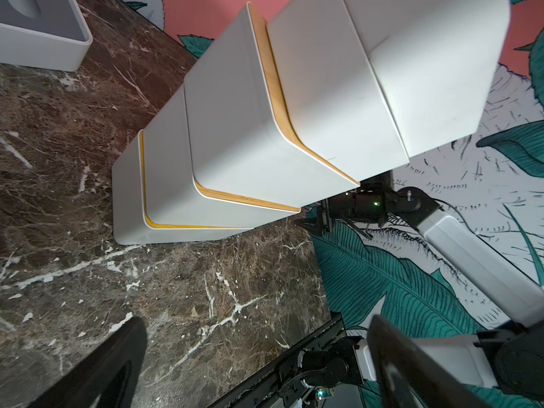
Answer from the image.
Question: Is the grey-lidded tissue box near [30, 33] on the gripper's right or left side?
Answer: Left

Question: how much up/down does the arm need to go, in the tool frame, to face the grey-lidded tissue box straight on
(Unit: centimeters)
Answer: Up by 13 cm

Question: if the hand moves 20 cm straight ahead, does it still fall short of the grey-lidded tissue box
Yes or no?
Answer: Yes

